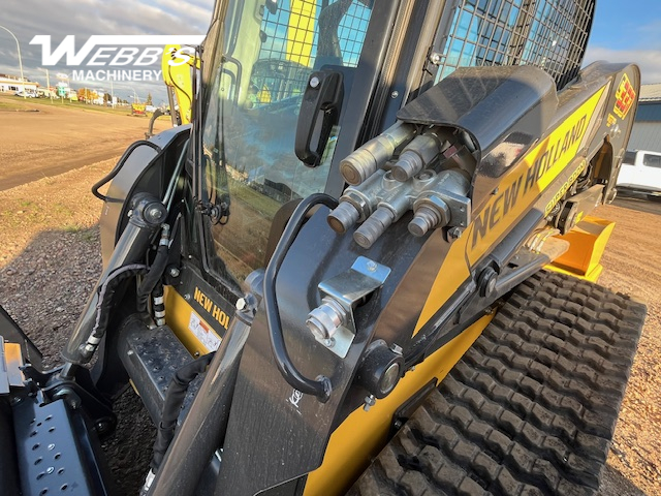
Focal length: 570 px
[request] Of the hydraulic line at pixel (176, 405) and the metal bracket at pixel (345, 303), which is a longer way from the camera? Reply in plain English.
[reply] The hydraulic line is farther.
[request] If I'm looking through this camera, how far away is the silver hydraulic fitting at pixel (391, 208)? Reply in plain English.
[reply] It's 0.97 meters away.
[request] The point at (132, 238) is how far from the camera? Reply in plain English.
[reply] The point at (132, 238) sits about 1.91 meters away.
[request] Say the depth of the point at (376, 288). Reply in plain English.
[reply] The depth is 0.95 meters.
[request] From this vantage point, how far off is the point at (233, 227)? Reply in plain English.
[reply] Somewhere near 1.80 meters.
